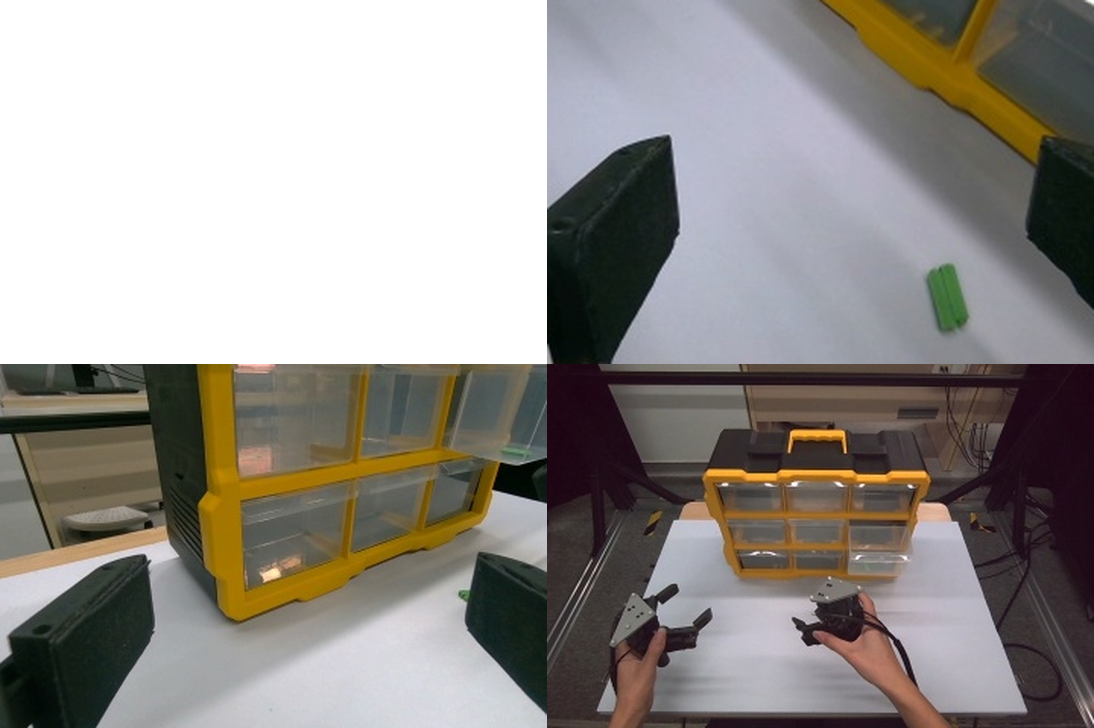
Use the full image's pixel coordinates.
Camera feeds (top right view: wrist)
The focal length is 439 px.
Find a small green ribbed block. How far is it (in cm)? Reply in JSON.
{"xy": [946, 298], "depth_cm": 18.8}
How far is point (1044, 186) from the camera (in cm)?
9.4
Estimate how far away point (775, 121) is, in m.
0.241
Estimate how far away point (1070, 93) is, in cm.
20.7
